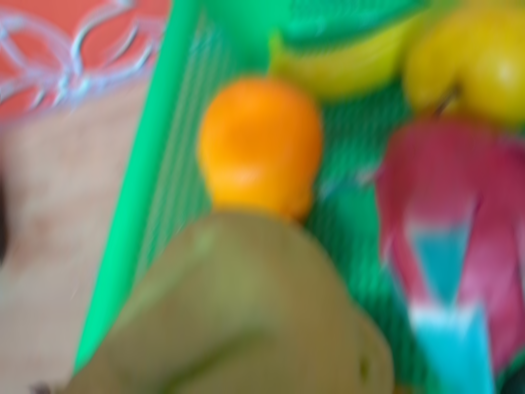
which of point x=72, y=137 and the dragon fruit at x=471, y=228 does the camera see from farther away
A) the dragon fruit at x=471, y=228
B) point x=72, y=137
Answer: B
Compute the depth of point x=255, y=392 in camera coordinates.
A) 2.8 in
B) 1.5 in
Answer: A
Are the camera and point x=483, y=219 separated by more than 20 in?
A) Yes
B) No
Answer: B
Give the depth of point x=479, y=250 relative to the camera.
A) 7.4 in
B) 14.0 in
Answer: A
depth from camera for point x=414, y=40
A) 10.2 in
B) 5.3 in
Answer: A
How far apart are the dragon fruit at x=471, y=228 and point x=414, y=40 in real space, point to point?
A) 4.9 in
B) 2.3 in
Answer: A
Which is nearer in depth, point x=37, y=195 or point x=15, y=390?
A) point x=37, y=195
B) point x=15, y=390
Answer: B
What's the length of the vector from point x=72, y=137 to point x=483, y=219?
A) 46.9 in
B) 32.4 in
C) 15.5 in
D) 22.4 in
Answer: C
